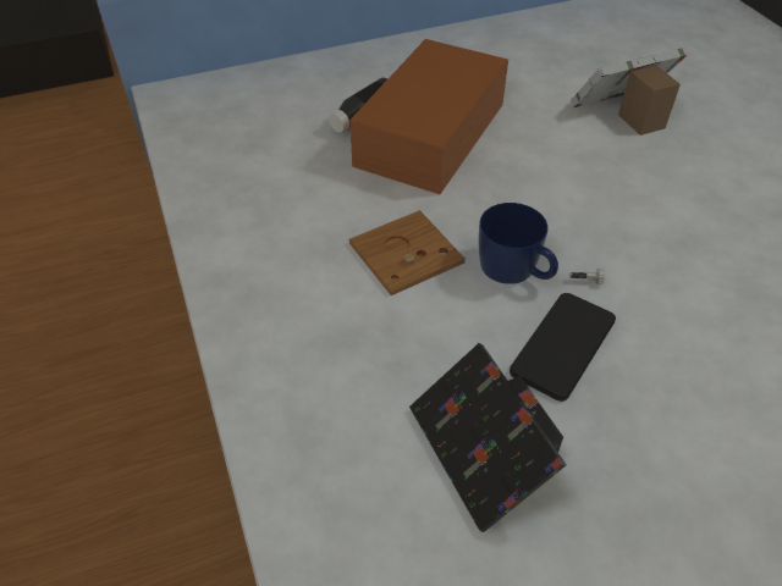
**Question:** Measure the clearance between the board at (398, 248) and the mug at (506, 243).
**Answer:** 0.7 in

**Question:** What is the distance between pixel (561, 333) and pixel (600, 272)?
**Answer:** 4.1 in

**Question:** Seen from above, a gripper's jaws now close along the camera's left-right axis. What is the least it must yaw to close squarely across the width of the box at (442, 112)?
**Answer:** 27 degrees

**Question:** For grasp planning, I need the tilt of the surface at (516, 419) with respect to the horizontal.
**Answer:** 41 degrees

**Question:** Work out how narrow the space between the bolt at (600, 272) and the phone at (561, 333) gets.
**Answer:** 0.9 in

